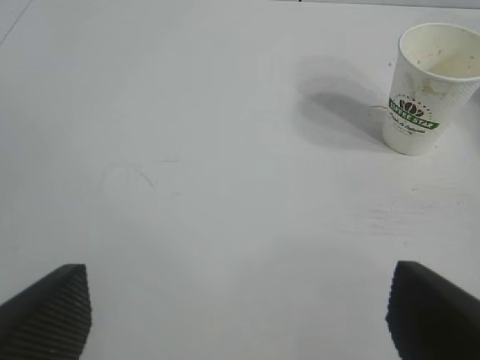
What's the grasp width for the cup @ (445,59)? approximately 77 mm
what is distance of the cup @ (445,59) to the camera approximately 449 mm
